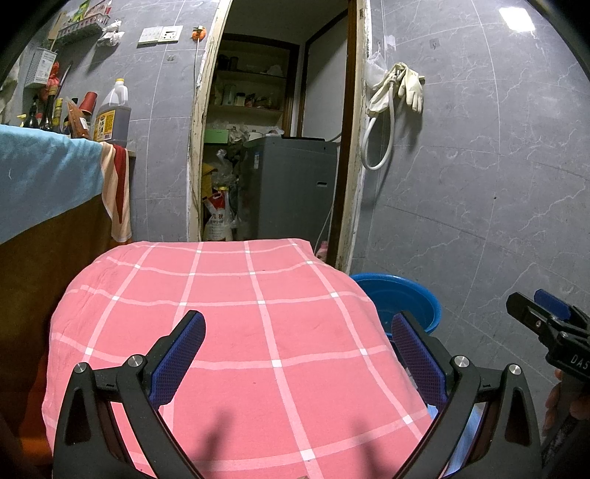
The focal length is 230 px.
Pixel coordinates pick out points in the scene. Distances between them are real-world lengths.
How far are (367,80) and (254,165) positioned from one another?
79.4 cm

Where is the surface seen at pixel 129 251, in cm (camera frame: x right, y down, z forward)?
(-33.3, 0.5, 36.3)

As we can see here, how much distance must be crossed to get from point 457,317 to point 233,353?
815 mm

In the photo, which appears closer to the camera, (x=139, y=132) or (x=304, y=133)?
(x=139, y=132)

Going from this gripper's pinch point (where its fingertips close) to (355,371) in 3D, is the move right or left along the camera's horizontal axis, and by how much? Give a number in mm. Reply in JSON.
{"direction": "right", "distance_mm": 62}

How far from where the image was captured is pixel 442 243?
0.727m

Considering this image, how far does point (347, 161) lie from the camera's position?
3.349 ft

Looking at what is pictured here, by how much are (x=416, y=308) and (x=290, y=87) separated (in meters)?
2.151

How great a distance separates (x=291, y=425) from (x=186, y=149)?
0.830m

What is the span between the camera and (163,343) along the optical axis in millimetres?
76

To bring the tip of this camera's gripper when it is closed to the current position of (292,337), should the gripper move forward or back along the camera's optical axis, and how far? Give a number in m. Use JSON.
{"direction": "forward", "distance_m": 0.111}

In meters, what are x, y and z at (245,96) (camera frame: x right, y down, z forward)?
(-0.485, -1.425, 1.737)

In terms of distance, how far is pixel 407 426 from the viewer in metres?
0.143

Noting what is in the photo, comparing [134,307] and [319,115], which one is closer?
[134,307]

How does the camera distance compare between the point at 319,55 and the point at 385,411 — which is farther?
the point at 319,55

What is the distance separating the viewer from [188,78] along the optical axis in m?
0.578

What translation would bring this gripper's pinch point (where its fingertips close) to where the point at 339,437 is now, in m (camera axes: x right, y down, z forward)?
(0.035, 0.119, 0.003)

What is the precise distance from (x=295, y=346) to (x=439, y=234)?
0.765 m

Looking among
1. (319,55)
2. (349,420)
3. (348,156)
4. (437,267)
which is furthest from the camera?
(319,55)

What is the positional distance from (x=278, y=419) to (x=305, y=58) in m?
2.501

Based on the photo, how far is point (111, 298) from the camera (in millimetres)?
229

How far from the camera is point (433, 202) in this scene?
753 mm

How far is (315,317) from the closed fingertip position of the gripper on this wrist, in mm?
158

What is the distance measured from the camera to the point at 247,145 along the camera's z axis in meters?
1.373

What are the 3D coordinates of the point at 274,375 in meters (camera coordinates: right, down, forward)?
(-0.021, 0.121, 0.191)

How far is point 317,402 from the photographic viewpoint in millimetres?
167

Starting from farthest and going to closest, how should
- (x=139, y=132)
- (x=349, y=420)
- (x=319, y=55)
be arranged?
(x=319, y=55) > (x=139, y=132) > (x=349, y=420)
